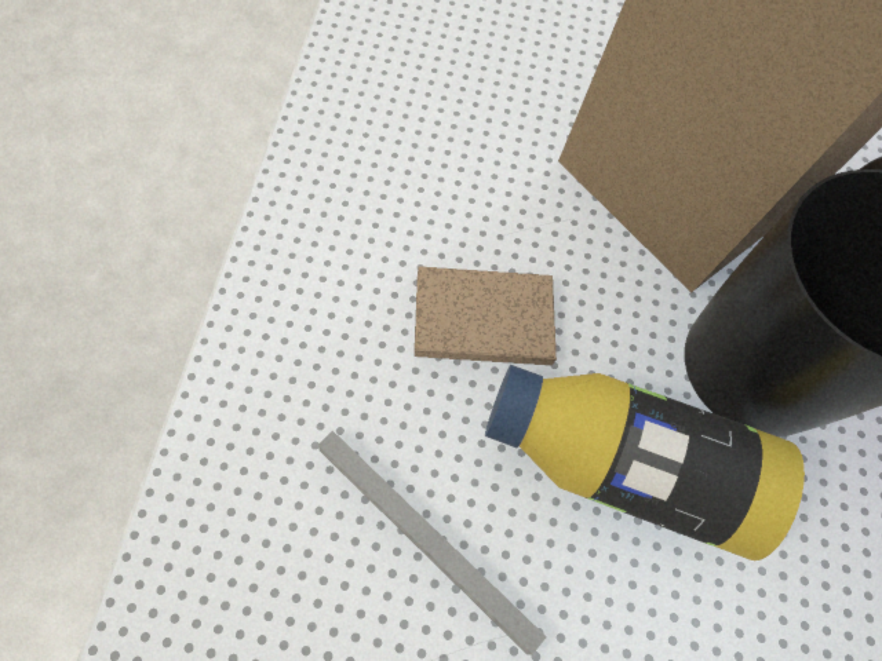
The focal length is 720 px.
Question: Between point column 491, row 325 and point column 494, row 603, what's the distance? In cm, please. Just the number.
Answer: 11.3

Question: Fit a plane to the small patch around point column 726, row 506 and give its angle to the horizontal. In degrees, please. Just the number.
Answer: 38

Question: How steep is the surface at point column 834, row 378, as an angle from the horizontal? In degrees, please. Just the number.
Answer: 89

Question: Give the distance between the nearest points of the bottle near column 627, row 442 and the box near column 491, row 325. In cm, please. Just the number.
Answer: 1.5

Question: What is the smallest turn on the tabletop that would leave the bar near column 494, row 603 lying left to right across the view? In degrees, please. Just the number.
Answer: 42

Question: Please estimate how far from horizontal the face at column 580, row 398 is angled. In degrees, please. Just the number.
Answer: 29

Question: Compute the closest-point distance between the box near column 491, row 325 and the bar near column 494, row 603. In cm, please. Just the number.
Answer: 4.9

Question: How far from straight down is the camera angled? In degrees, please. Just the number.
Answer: 25

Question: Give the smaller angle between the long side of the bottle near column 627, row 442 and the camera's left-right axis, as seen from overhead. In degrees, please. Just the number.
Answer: 19

